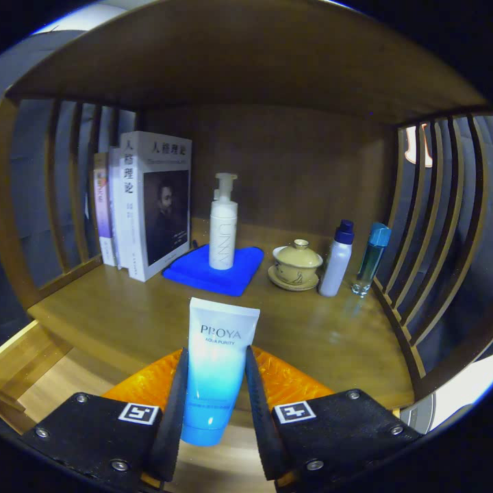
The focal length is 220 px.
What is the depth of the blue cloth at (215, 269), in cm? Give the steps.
Physical size ≈ 14.7 cm
Edge pixels: (169, 267), (255, 272)
Size in the image = √((255 − 169)² + (272 − 267)²) = 86 px
Distance from the camera = focal length × physical size / size in the image = 220 × 14.7 / 86 = 37.6 cm
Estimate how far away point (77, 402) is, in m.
0.055
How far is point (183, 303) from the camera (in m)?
0.313
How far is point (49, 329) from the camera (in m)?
0.227
